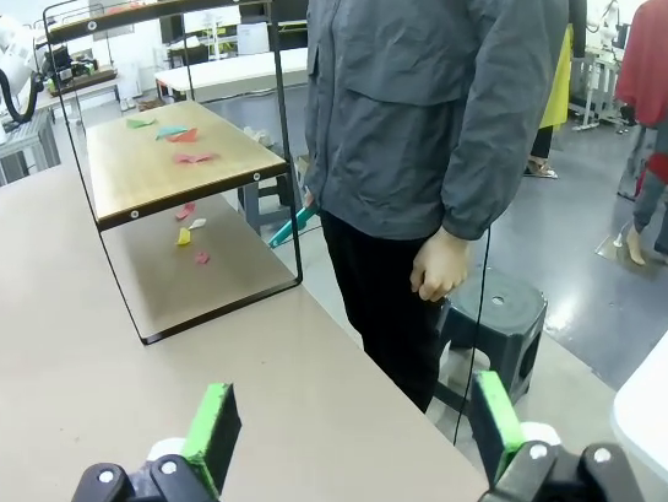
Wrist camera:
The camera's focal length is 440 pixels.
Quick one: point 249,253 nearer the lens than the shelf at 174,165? no
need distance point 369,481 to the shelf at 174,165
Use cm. 38.3 centimeters
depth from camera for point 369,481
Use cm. 32.5 centimeters
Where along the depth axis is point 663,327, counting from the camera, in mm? 1504 millimeters
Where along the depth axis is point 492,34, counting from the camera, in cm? 46.7 centimeters
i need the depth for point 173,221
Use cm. 70.1 centimeters
